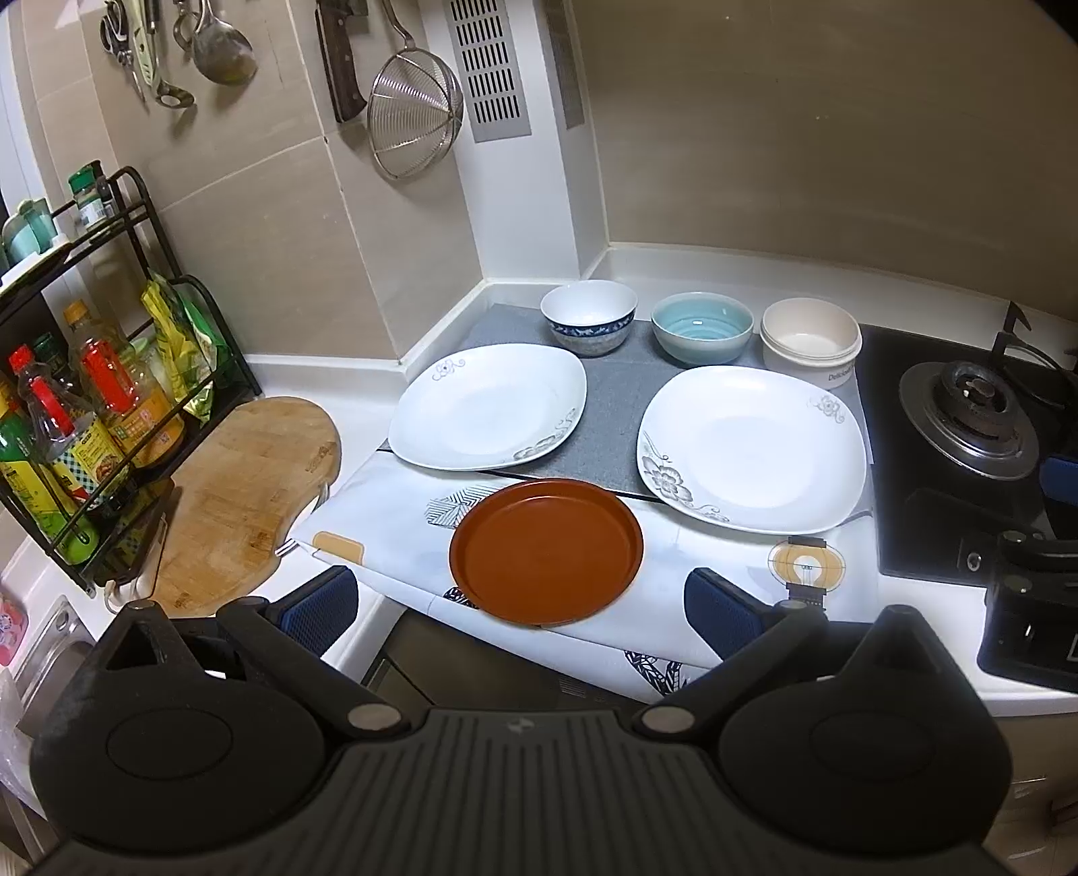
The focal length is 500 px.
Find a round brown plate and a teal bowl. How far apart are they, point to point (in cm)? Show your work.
Round brown plate: pixel (544, 552), depth ≈ 40.4 cm
Teal bowl: pixel (716, 323), depth ≈ 58.4 cm
Gap in the image plane ≈ 32.9 cm
Depth gap = 58.4 - 40.4 = 18.0 cm
Total distance = sqrt(gap in the image plane^2 + depth gap^2) = sqrt(32.9^2 + 18.0^2) = 37.5 cm
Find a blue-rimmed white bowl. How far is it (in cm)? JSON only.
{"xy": [574, 305], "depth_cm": 63.9}
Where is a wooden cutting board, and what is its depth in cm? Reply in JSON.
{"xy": [267, 460], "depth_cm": 55.5}
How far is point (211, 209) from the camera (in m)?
0.502
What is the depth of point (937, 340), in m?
0.530
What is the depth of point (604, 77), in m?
0.568
